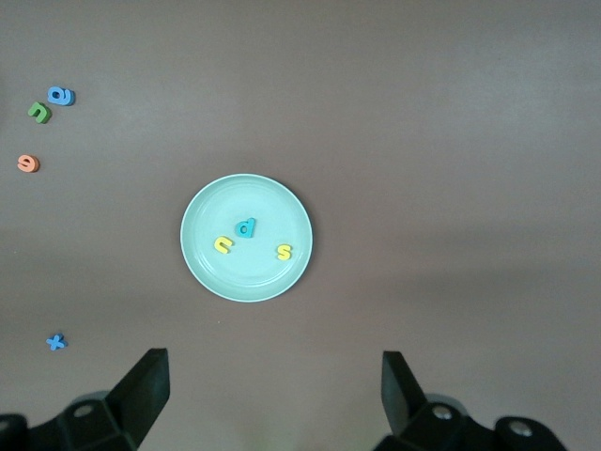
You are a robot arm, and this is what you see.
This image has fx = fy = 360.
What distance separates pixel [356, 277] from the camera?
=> 22.9 in
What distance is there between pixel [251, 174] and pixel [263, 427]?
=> 17.5 in
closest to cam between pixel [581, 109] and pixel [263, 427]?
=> Pixel [581, 109]
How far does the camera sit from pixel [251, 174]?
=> 21.8 in
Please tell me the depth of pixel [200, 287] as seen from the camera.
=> 23.2 in
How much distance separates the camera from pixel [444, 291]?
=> 23.0 in
